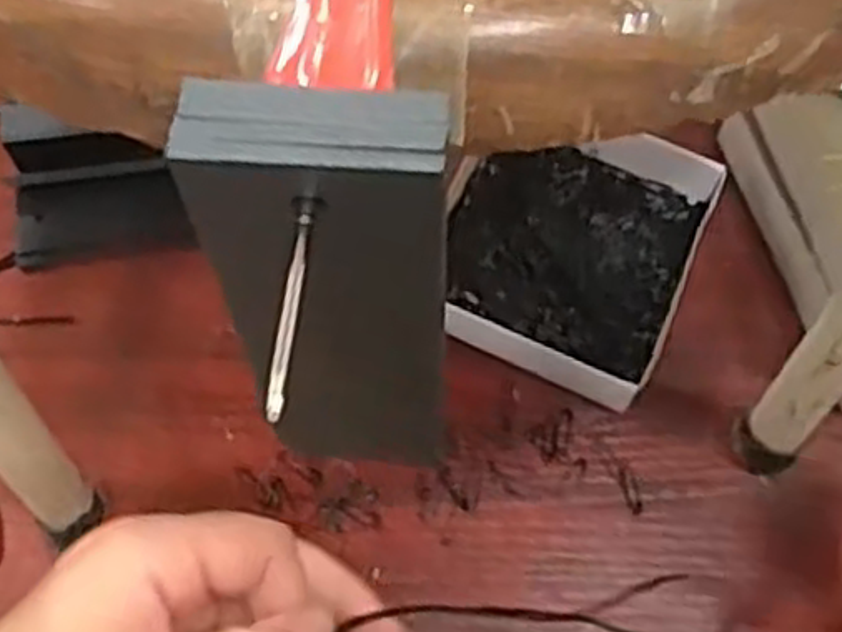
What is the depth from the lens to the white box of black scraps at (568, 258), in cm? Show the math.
Opposite edges: (649, 136), (553, 386)
Physical span across the view ≈ 10.8 cm
Span in the image = √((649 − 553)² + (386 − 136)²) = 268 px
Focal length ≈ 1130 px
Distance from the camera = focal length × physical span / span in the image = 1130 × 10.8 / 268 = 45.5 cm
